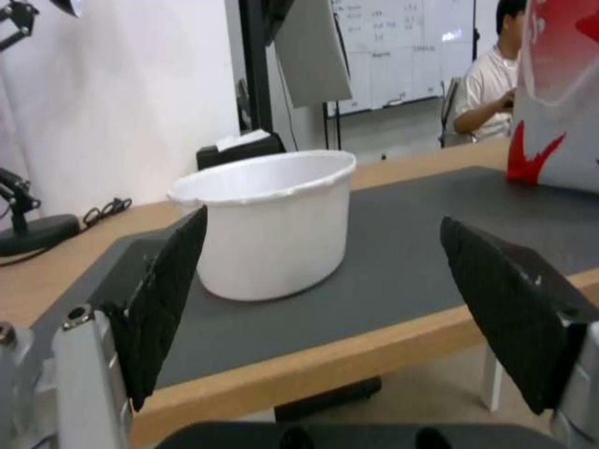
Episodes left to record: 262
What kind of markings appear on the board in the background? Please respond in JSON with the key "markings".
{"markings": "handwriting"}
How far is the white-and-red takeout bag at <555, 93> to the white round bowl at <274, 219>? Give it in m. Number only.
0.438
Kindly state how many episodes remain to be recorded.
262 episodes
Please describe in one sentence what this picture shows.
A white tub stands on a dark-topped table with a wooden edge between two black gripper fingers, with a red and white item to the right and a seated person and a whiteboard in the background.
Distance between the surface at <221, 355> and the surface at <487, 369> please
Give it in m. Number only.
1.198
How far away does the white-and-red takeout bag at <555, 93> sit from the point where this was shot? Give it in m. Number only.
0.431
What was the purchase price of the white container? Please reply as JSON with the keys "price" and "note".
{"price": null, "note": "The price cannot be determined from the photo."}
